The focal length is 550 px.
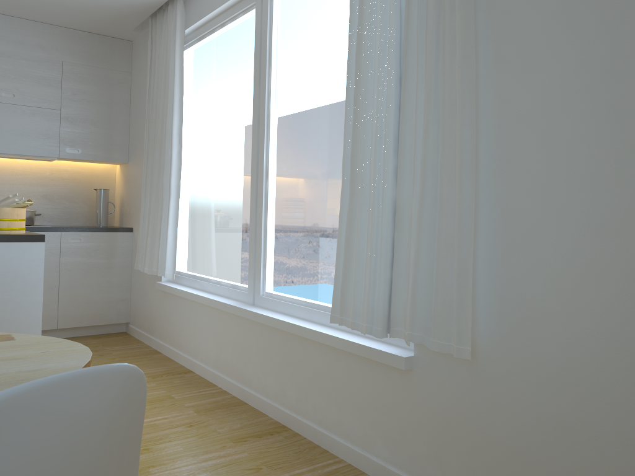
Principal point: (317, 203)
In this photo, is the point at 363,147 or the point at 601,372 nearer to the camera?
the point at 601,372

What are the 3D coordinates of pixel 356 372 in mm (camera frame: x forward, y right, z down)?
(2397, 172, 738)

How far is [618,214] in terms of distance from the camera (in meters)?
1.53

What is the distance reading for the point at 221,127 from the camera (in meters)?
3.79

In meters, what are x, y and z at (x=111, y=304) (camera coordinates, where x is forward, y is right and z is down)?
(4.85, -1.81, 0.89)

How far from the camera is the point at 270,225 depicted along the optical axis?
3207 millimetres

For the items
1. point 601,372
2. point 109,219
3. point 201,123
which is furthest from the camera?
point 109,219

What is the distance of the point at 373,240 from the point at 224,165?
185 centimetres

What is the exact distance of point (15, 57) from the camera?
4596 mm

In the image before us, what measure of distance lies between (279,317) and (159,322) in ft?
5.95

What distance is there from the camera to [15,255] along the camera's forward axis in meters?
2.82

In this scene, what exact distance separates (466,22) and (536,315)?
1007 millimetres

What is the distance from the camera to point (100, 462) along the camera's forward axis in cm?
62

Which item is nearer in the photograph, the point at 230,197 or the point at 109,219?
the point at 230,197

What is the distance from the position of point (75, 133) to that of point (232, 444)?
3376 millimetres

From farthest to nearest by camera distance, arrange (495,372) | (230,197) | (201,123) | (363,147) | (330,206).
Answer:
(201,123) > (230,197) > (330,206) > (363,147) > (495,372)

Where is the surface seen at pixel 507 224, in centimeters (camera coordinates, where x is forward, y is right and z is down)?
(181, 63, 7)

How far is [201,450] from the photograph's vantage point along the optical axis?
98.2 inches

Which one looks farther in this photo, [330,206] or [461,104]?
[330,206]

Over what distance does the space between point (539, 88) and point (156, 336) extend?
360 cm

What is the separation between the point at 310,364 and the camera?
2.68m

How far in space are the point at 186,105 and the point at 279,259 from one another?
1.79 metres

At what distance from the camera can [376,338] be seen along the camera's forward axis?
2390 millimetres
